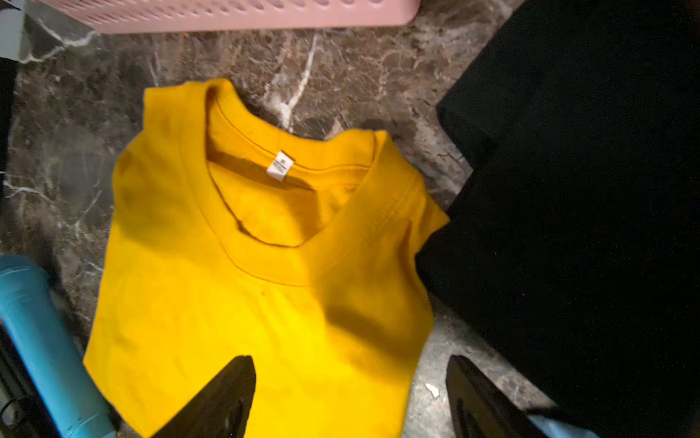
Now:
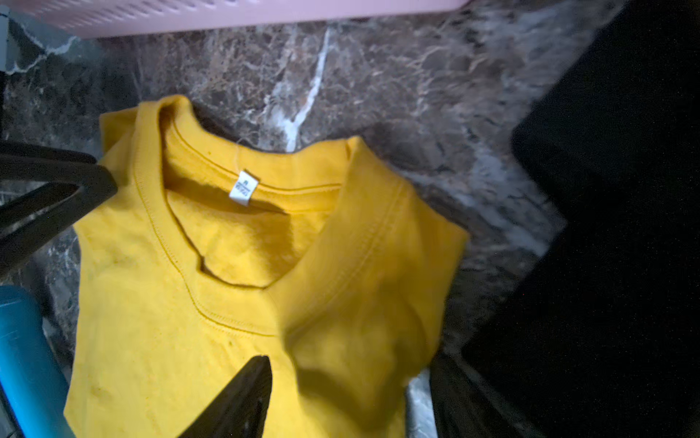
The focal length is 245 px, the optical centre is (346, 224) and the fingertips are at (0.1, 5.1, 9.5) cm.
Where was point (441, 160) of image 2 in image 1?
[395, 131]
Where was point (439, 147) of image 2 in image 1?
[393, 121]
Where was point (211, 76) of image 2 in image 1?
[221, 68]
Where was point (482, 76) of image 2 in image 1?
[422, 72]
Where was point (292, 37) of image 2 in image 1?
[288, 39]
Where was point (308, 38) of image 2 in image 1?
[301, 40]
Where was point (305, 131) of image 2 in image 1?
[297, 111]
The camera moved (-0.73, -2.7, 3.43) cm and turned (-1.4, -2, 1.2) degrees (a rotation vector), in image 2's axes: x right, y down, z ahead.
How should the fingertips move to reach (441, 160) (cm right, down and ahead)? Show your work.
Same point in image 1: (395, 131)
Lens distortion: small
With the camera's turn undone = (395, 131) rotated by (1.4, 2, -1.2) degrees = (402, 122)
Parallax in x = 402 - 441 = -39 px
Pixels from centre = 402 - 346 = 56 px
Depth = (focal length * move right - pixels from centre * move ahead) / parallax = (245 * (-0.73) - 56 * 3.43) / (-39) = (-178.85 - 192.08) / (-39) = -370.93 / (-39) = 9.5 cm
Right of the camera ~ 3.7 cm
Down from the camera ~ -2.3 cm
From the fingertips = (right, down, depth) - fingertips = (3.7, -2.3, 9.5) - (0.1, 5.1, 9.5) = (3.6, -7.4, 0.0) cm
Would closing now pinch that exact spot? no
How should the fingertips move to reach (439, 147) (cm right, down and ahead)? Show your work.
Same point in image 1: (393, 121)
Lens distortion: small
With the camera's turn undone = (393, 121) rotated by (1.4, 2, -1.2) degrees = (400, 112)
Parallax in x = 400 - 439 = -39 px
Pixels from centre = 400 - 346 = 54 px
Depth = (focal length * move right - pixels from centre * move ahead) / parallax = (245 * (-0.73) - 54 * 3.43) / (-39) = (-178.85 - 185.22) / (-39) = -364.07 / (-39) = 9.3 cm
Right of the camera ~ 3.6 cm
Down from the camera ~ -2.7 cm
From the fingertips = (right, down, depth) - fingertips = (3.6, -2.7, 9.3) - (0.1, 5.1, 9.5) = (3.5, -7.8, -0.2) cm
Would closing now pinch that exact spot? no
